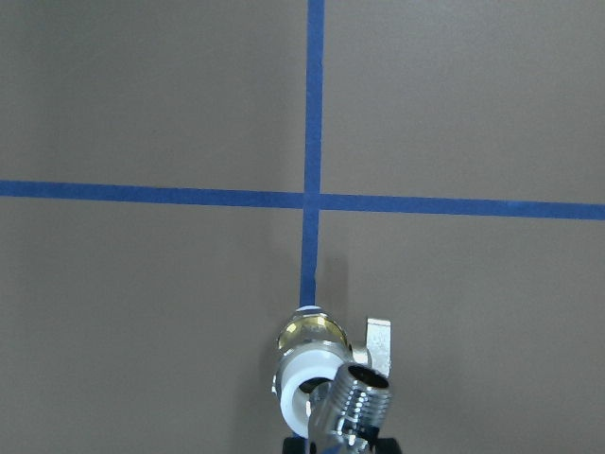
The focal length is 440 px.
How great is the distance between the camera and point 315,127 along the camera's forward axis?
0.270 m

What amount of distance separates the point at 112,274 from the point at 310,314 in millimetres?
129

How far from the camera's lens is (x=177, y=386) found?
28.3cm

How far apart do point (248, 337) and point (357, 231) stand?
0.319ft

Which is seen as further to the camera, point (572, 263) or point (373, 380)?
point (572, 263)

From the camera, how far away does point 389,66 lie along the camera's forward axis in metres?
0.267

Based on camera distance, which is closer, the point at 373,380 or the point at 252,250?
the point at 373,380

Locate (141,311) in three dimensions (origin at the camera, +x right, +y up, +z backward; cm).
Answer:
(-10.2, -5.4, -28.0)

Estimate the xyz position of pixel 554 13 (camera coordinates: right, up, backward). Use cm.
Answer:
(15.3, 12.9, -26.4)

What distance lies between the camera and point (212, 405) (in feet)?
0.932

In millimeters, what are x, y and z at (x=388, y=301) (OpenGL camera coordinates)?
(56, -47, -279)

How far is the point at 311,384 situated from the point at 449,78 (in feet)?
0.643

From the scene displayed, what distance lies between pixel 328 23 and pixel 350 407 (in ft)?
0.717

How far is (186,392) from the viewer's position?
0.283 meters

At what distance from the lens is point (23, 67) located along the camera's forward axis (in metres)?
0.267

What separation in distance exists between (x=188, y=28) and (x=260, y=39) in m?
0.044

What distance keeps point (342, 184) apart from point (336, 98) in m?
0.053

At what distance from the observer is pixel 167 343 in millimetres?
281

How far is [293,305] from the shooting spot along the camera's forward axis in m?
0.279

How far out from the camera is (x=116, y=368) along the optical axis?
0.282 metres
